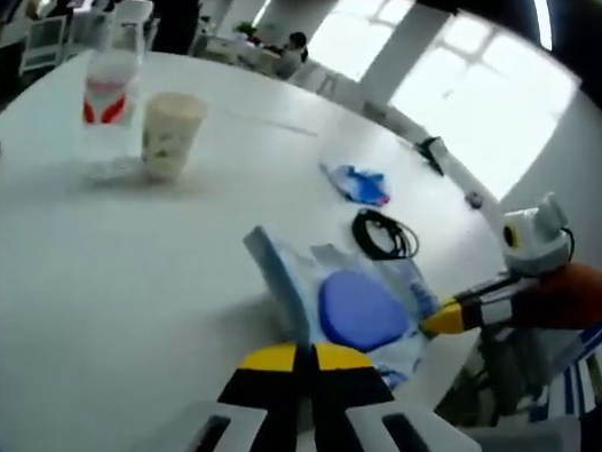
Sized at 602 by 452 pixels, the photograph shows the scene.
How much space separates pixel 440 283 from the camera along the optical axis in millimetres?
359

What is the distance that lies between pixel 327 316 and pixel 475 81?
113.54 inches

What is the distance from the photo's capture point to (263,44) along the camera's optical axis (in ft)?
9.400

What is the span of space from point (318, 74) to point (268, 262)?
3.564 meters

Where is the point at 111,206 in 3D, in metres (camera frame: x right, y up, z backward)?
(-0.174, 0.020, -0.173)

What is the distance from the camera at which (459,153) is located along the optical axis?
2.032m

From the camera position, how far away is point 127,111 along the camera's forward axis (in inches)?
6.21

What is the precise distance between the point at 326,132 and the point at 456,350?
59.3 cm

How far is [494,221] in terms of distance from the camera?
1.751m

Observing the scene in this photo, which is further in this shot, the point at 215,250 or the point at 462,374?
the point at 462,374

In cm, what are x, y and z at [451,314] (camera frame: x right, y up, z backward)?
(14.3, -8.3, -18.9)

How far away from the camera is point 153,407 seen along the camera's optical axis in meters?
0.094

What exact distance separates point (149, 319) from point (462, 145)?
2.702 m

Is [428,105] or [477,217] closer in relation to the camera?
[477,217]

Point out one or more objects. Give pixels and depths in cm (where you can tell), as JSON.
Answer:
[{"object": "paper cup", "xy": [169, 135], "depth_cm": 19.0}, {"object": "plastic bottle", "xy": [109, 87]}]

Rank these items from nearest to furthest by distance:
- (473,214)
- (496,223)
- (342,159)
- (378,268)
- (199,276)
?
(199,276) → (378,268) → (342,159) → (473,214) → (496,223)

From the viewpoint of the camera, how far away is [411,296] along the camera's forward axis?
0.754ft

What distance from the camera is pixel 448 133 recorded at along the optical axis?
6.910 feet
